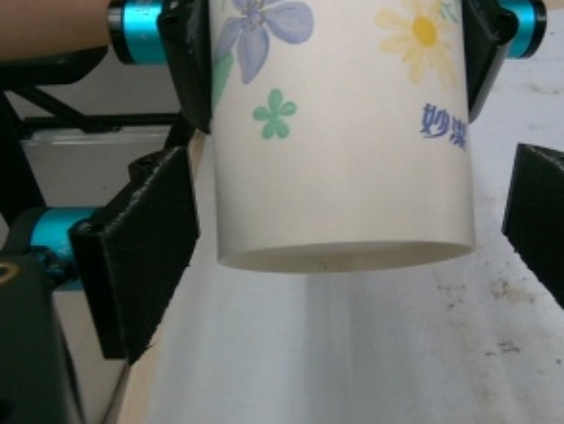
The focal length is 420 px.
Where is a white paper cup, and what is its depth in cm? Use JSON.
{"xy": [340, 123], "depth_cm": 6.7}
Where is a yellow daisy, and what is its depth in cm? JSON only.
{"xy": [419, 39], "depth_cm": 7.0}
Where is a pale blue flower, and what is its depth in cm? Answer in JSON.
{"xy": [282, 18], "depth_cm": 7.1}
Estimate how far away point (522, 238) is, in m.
0.097
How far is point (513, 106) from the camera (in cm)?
34.3
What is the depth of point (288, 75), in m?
0.070
